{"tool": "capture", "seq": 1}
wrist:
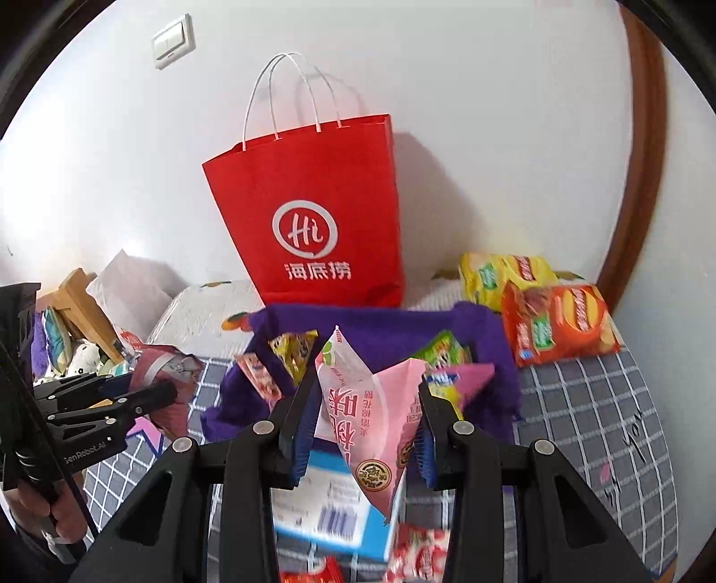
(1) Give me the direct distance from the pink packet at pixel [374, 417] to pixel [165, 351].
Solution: 17.9 cm
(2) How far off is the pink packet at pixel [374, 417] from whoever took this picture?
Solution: 9.7 cm
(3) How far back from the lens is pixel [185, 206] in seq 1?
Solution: 43.5 cm
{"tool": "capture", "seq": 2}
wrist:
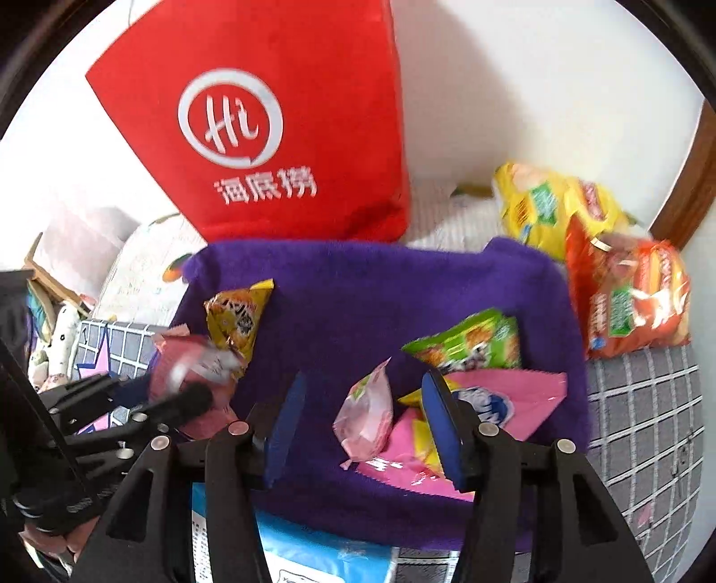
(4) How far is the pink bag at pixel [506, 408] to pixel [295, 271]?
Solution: 19.8 cm
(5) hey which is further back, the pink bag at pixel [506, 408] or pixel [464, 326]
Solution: pixel [464, 326]
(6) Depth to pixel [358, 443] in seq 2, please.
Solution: 14.6 cm
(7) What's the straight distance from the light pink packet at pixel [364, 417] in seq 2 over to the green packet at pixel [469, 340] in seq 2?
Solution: 7.5 cm
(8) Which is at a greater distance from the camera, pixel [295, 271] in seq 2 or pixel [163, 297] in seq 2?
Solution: pixel [163, 297] in seq 2
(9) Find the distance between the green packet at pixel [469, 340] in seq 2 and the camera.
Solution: 15.1 cm
